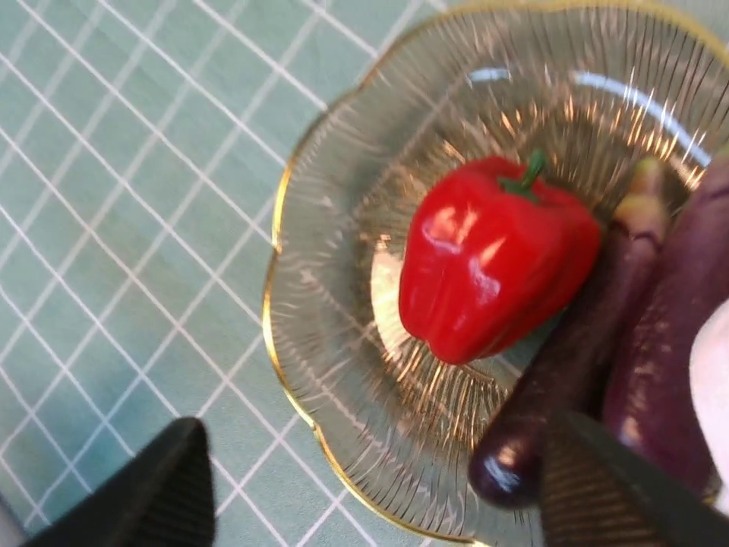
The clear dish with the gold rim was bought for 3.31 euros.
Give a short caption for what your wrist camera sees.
Vegetables in a gold-rimmed dish
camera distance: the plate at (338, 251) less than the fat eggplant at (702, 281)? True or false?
false
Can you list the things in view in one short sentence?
I can see a red bell pepper, two dark purple eggplants, part of a pale rounded object, a clear dish with a gold rim, a green checked surface and dark gripper fingers.
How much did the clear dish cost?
3.31 euros
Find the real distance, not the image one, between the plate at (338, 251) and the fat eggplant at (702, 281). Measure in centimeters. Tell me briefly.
18 cm
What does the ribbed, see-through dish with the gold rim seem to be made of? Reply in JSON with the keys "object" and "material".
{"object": "dish", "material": "glass"}
